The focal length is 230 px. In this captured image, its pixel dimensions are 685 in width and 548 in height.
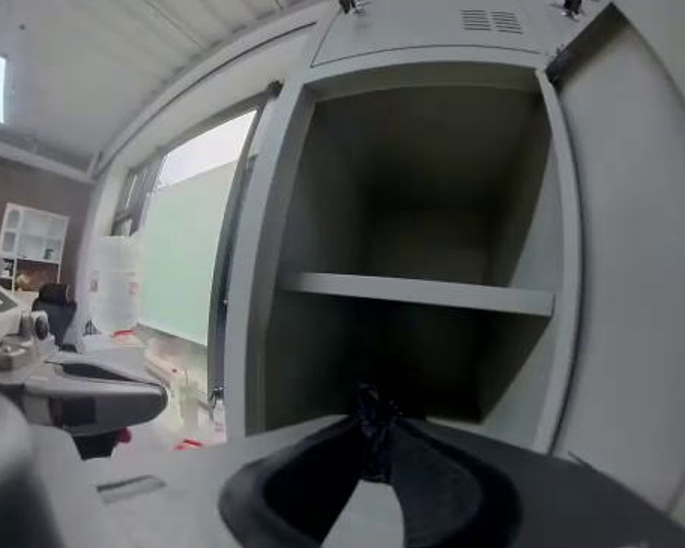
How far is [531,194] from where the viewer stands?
21.5cm

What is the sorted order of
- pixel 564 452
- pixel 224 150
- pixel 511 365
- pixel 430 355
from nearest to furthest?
pixel 564 452 → pixel 511 365 → pixel 430 355 → pixel 224 150

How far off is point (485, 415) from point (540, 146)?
1.267 ft

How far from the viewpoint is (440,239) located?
50.5 cm

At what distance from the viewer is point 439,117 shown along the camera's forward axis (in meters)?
0.238

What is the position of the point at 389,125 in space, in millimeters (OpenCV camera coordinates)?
(56, -196, 270)

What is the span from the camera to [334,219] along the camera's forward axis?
345 millimetres

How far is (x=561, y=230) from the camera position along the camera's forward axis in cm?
14.3

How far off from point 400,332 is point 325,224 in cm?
33.8

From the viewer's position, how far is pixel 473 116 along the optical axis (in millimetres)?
220

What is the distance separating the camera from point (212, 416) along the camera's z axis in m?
1.059

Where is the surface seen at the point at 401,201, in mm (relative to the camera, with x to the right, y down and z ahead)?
(132, -168, 503)

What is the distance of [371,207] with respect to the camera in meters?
0.523

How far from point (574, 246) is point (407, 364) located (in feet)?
1.547

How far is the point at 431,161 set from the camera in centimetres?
33.4

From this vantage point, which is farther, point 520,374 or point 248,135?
point 248,135

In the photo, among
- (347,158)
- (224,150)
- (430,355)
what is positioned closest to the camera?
(347,158)

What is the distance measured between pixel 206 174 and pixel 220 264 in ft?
2.700

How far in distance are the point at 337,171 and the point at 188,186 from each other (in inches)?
75.27

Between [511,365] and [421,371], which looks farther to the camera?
[421,371]

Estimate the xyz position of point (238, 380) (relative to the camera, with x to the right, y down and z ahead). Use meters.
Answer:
(-0.101, 0.096, 0.192)

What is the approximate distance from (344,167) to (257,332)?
0.281 meters

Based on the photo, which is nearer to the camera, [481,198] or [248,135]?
[481,198]
